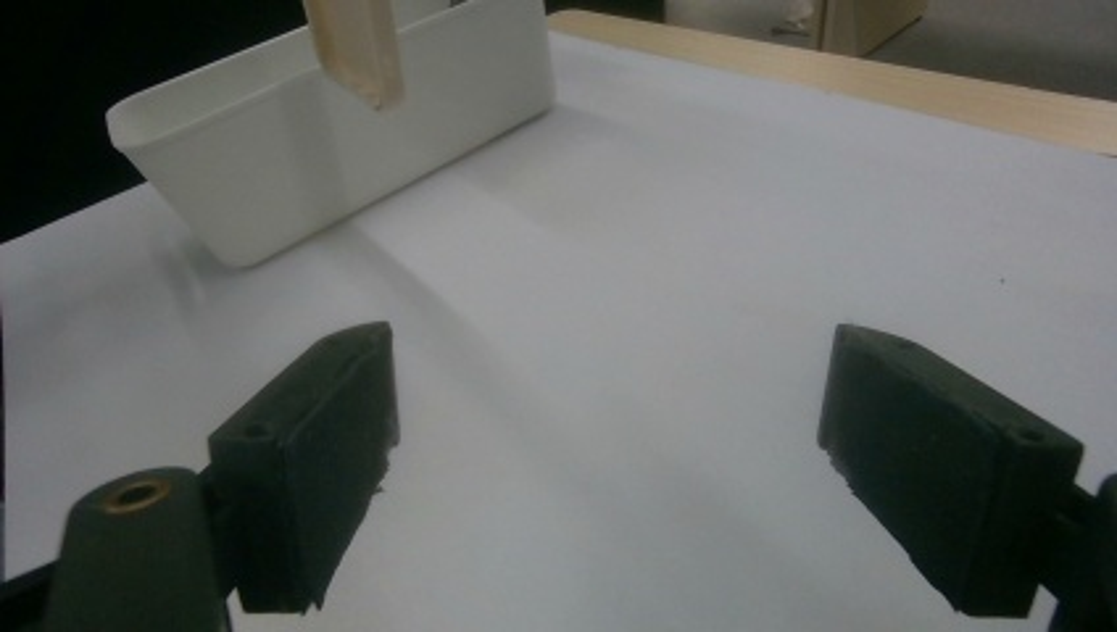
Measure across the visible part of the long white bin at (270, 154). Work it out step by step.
Actual size ≈ 26.1 cm
Opposite edges: (162, 192), (547, 33)
Size in pixels = √((547 − 162)² + (192 − 33)²) = 417 px
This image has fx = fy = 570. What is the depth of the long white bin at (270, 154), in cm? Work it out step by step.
Distance from the camera = focal length × actual size / size in pixels = 570 × 26.1 / 417 = 35.7 cm
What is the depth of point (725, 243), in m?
0.292
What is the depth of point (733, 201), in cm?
31.5
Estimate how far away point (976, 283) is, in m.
0.242
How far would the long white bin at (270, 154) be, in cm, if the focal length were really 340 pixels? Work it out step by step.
Distance from the camera = focal length × actual size / size in pixels = 340 × 26.1 / 417 = 21.3 cm
